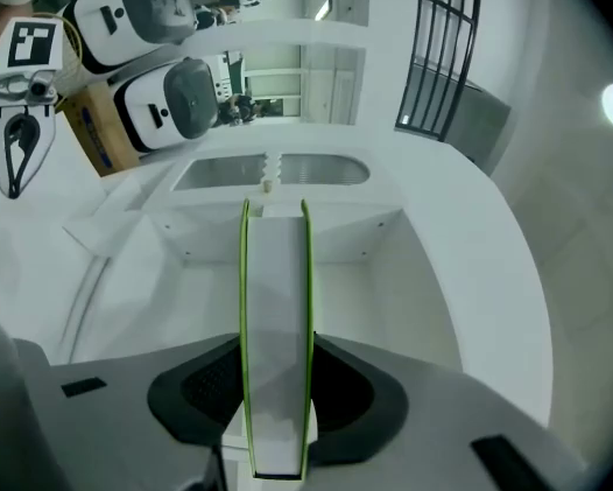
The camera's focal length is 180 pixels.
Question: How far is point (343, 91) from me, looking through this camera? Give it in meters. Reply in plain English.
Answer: In camera coordinates, point (343, 91) has a depth of 1.859 meters.

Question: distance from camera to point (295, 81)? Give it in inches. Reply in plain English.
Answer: Point (295, 81) is at a depth of 160.6 inches.

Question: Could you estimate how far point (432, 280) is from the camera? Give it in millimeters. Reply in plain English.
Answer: Along the camera's viewing axis, point (432, 280) is 300 millimeters out.

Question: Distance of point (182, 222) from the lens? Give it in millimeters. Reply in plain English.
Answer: Point (182, 222) lies at roughly 375 millimeters from the camera.

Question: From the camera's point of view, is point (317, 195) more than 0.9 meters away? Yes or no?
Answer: no

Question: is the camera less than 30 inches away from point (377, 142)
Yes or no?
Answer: no

